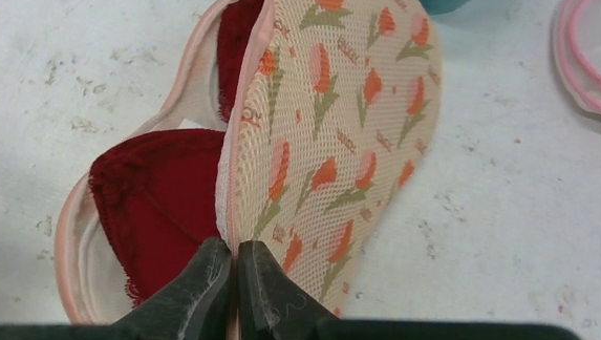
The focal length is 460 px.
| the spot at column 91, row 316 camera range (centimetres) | 24.9 |
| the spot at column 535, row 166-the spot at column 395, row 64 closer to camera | spot at column 395, row 64 |
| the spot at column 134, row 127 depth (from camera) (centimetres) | 33.3 |
